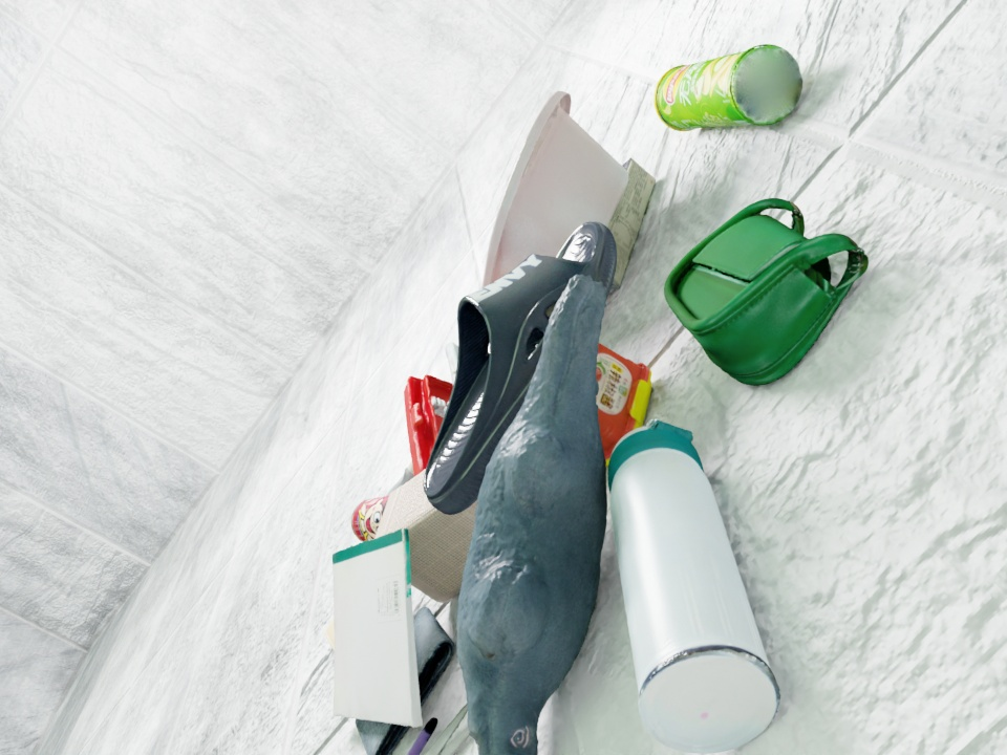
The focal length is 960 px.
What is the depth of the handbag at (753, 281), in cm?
66.6
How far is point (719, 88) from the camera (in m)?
0.928
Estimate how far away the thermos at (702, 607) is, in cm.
55.1
